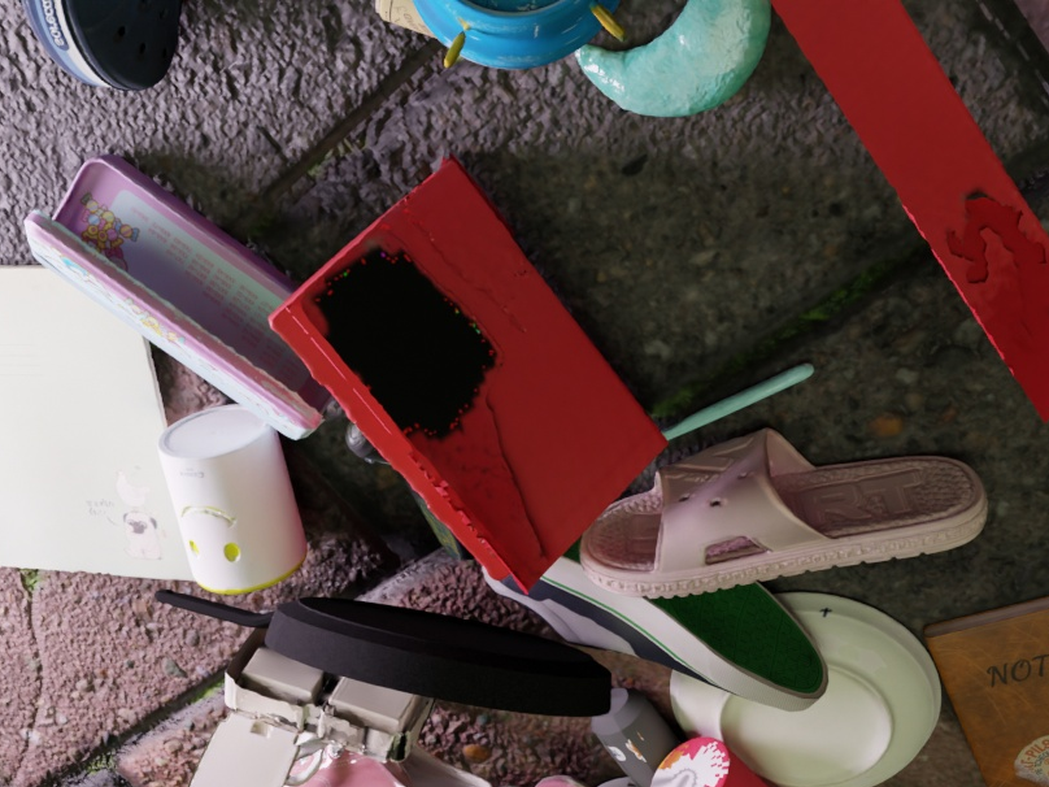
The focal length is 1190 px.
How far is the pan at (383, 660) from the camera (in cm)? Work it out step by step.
Edge pixels: (158, 600), (610, 692)
True size across the line of sight ≈ 31.2 cm
Apparent size = sqrt((610 - 158)^2 + (692 - 600)^2) = 461 px
Depth = focal length * true size / apparent size = 1190 * 31.2 / 461 = 80.5 cm
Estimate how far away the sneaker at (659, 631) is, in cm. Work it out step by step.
Edge pixels: (485, 572), (827, 681)
True size across the line of sight ≈ 23.8 cm
Apparent size = sqrt((827 - 485)^2 + (681 - 572)^2) = 359 px
Depth = focal length * true size / apparent size = 1190 * 23.8 / 359 = 78.9 cm
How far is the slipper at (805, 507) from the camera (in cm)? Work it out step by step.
Edge pixels: (579, 548), (981, 478)
True size across the line of sight ≈ 24.5 cm
Apparent size = sqrt((981 - 579)^2 + (548 - 478)^2) = 408 px
Depth = focal length * true size / apparent size = 1190 * 24.5 / 408 = 71.5 cm
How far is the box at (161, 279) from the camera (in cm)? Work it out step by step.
Edge pixels: (30, 213), (323, 422)
True size across the line of sight ≈ 22.7 cm
Apparent size = sqrt((323 - 30)^2 + (422 - 213)^2) = 360 px
Depth = focal length * true size / apparent size = 1190 * 22.7 / 360 = 75.0 cm
